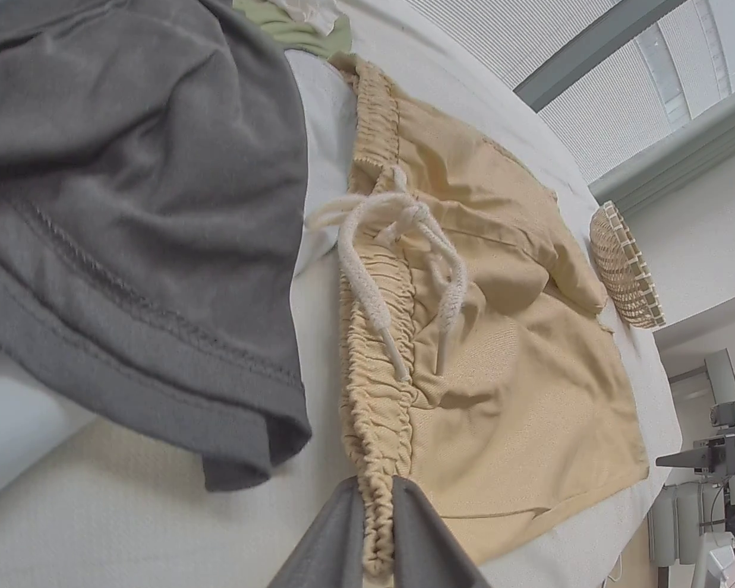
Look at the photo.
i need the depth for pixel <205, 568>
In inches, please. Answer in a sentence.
Pixel <205, 568> lies at roughly 2.7 inches from the camera.
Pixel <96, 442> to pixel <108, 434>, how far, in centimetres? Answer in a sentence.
The real-world distance between pixel <96, 442> and pixel <108, 434> is approximately 0.5 centimetres.
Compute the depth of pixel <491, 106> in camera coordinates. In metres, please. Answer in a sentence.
In camera coordinates, pixel <491, 106> has a depth of 0.542 metres.
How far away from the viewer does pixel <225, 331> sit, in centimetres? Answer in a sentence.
In camera coordinates, pixel <225, 331> has a depth of 9.4 centimetres.
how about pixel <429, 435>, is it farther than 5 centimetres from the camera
yes
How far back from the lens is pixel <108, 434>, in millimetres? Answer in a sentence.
From the viewpoint of this photo, pixel <108, 434> is 73 millimetres away.
